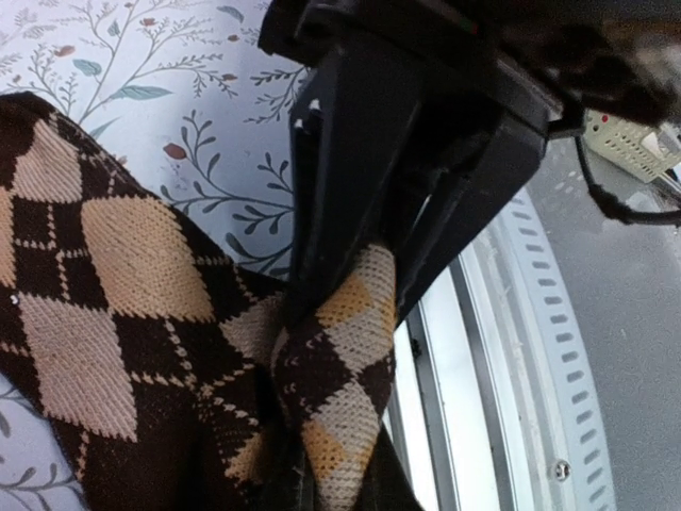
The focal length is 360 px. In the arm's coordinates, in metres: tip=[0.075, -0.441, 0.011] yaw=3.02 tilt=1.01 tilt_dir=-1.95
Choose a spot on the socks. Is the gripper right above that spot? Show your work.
Socks: pixel (129, 299)
Spot straight below the gripper: (338, 434)
Error right in the image ≈ -0.063 m
Error up in the image ≈ 0.033 m
Image right, in the arm's axes = (cos(yaw), sin(yaw)) = (cos(3.02), sin(3.02)) = (-0.993, 0.121)
Image up, in the arm's axes = (-sin(yaw), cos(yaw)) = (-0.121, -0.993)
Move = error right · image right + error up · image up = -0.063 · (-0.993, 0.121) + 0.033 · (-0.121, -0.993) = (0.059, -0.040) m
Target = tip + move = (0.075, -0.441) + (0.059, -0.040) = (0.134, -0.481) m
Length of the move = √(0.059² + (-0.040)²) = 0.071 m
Lined up (within 0.02 m)? 0.071 ≥ 0.02, so no
